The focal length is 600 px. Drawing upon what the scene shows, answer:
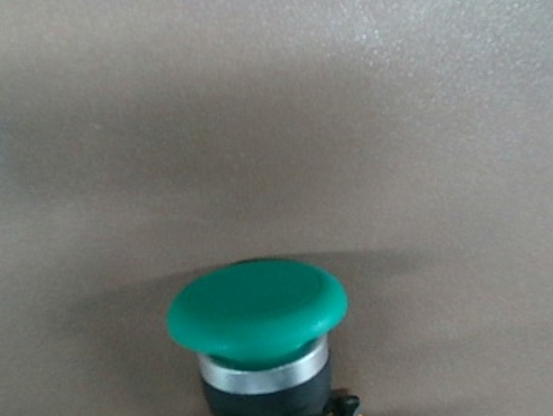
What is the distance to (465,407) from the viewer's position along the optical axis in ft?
0.498

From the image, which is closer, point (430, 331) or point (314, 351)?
point (314, 351)

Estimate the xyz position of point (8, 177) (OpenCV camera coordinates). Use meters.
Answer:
(-0.062, -0.007, 0.144)

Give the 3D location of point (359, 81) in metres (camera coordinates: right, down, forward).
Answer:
(0.019, -0.028, 0.135)

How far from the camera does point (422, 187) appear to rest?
140 mm

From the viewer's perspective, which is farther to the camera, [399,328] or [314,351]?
[399,328]

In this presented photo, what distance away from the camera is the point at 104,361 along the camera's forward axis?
153 mm

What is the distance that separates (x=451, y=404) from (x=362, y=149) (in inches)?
2.82

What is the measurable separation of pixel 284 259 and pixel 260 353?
0.101ft

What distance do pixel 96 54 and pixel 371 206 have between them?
71 millimetres

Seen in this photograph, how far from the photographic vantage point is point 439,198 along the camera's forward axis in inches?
5.52

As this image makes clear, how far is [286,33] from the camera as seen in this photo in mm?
134

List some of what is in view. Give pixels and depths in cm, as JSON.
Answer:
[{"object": "button", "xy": [258, 323], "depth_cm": 12.1}]

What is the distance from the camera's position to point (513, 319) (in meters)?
0.146

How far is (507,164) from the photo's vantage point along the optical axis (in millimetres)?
138

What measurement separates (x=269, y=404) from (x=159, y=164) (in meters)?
0.060

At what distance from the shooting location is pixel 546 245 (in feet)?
0.464
